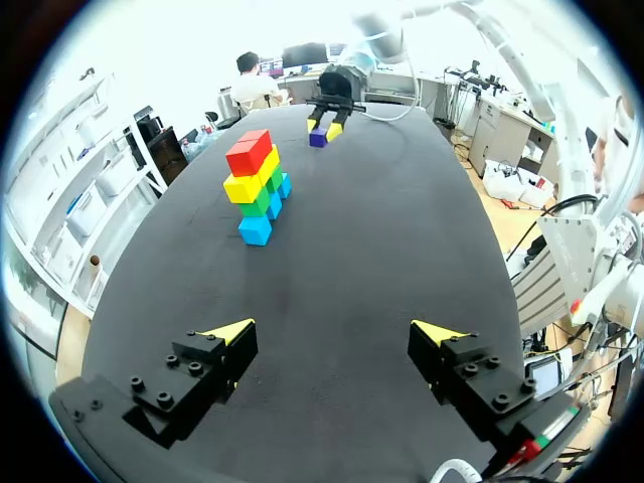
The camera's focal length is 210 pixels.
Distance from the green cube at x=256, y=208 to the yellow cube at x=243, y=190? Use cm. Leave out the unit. 3.3
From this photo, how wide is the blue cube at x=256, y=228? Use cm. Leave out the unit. 4.2
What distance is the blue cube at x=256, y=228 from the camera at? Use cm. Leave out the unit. 24.4
